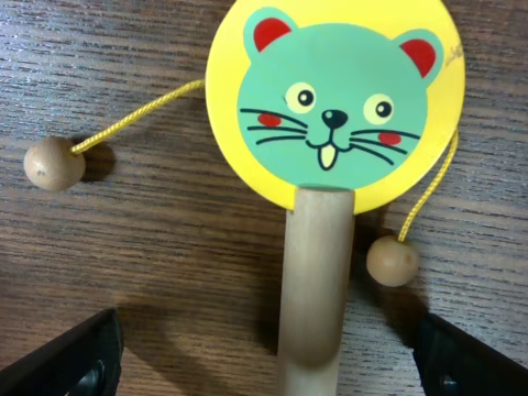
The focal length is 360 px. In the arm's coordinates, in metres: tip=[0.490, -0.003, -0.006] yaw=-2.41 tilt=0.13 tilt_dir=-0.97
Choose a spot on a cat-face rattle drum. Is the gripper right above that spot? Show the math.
Cat-face rattle drum: at (336, 75)
Going straight down, the gripper lands at: (274, 327)
Error right in the image ≈ 0.011 m
Error up in the image ≈ 0.064 m
Image right, in the arm's axes = (cos(yaw), sin(yaw)) = (cos(-2.41), sin(-2.41)) = (-0.744, -0.668)
Image up, in the arm's axes = (-sin(yaw), cos(yaw)) = (0.668, -0.744)
Move = error right × image right + error up × image up = 0.011 × (-0.744, -0.668) + 0.064 × (0.668, -0.744) = (0.035, -0.055) m
New position = tip + move = (0.490, -0.003) + (0.035, -0.055) = (0.525, -0.058) m
Length of the move = √(0.035² + (-0.055)²) = 0.065 m
Lined up (within 0.02 m)? 0.065 ≥ 0.02, so no
